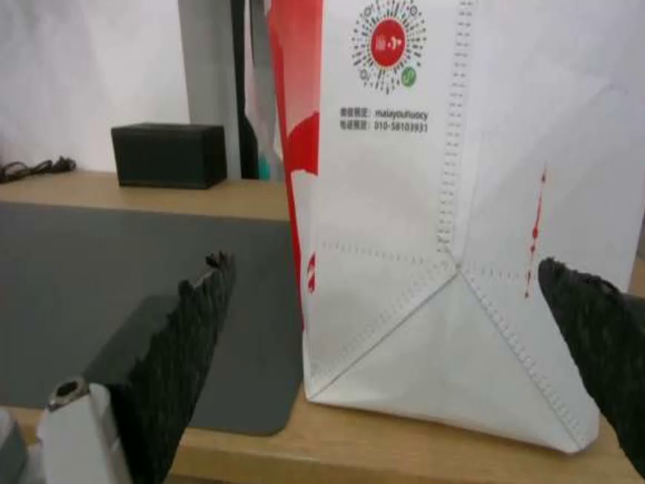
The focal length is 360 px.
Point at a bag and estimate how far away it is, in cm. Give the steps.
Position in the image: (386, 262)
Opposite edges: (292, 226), (639, 226)
Size in the image = 639 - 292 = 347 px
Real size ≈ 21.9 cm
Depth = focal length × real size / size in the image = 360 × 21.9 / 347 = 22.7 cm
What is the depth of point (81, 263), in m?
0.481
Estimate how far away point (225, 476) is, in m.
0.256
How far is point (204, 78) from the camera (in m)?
0.902
